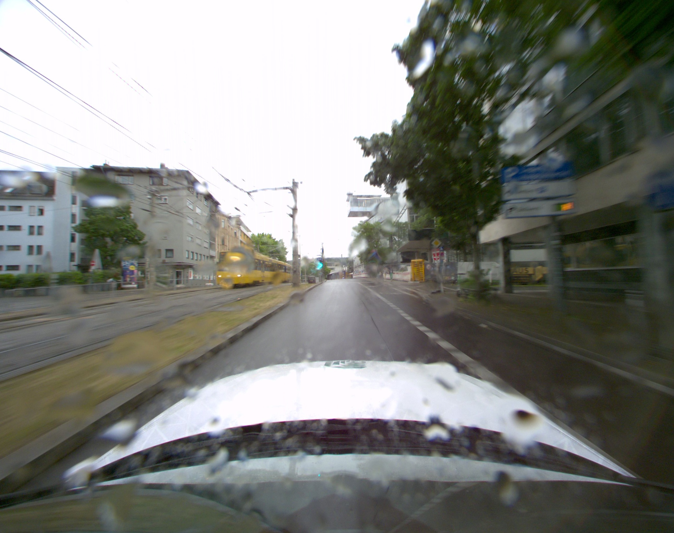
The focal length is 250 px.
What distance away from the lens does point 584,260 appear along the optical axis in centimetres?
1228

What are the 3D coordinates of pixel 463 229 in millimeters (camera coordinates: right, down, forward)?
(5162, -1489, 10674)

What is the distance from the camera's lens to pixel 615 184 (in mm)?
6347

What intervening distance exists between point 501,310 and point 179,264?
41524 millimetres

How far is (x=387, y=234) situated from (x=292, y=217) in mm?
33834

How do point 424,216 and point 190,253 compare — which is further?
point 190,253

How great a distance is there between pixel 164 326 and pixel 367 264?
146 ft

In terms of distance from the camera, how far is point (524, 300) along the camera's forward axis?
10.0 meters

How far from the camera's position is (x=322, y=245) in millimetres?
45630

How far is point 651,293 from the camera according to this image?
6.77 m

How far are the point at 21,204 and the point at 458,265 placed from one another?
56159 millimetres

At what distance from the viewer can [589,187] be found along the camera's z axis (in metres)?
8.23

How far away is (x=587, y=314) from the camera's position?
6.83 meters

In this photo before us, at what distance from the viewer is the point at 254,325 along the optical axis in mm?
6548

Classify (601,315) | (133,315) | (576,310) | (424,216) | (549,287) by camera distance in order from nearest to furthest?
(601,315), (576,310), (133,315), (549,287), (424,216)

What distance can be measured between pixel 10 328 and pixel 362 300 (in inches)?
458

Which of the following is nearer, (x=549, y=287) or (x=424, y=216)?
(x=549, y=287)

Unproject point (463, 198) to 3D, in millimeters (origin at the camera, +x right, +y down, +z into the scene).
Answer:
(5111, -2740, 10611)

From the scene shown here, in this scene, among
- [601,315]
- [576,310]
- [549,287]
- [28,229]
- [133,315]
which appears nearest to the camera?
[601,315]

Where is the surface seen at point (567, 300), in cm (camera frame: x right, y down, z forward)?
(831, 129, 928)

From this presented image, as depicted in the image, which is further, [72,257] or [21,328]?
[72,257]

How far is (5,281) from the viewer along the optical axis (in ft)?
82.3

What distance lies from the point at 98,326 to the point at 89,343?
1.97 m
